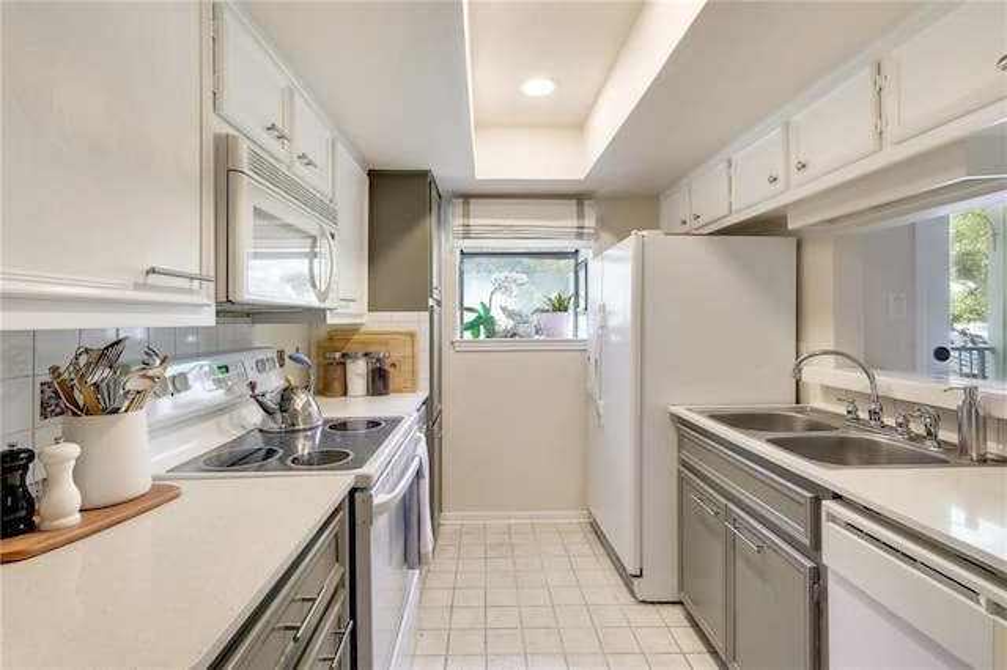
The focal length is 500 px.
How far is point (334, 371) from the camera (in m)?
2.676
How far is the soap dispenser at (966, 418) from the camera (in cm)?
140.3
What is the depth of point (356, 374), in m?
2.635
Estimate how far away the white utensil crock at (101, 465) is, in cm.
98.3
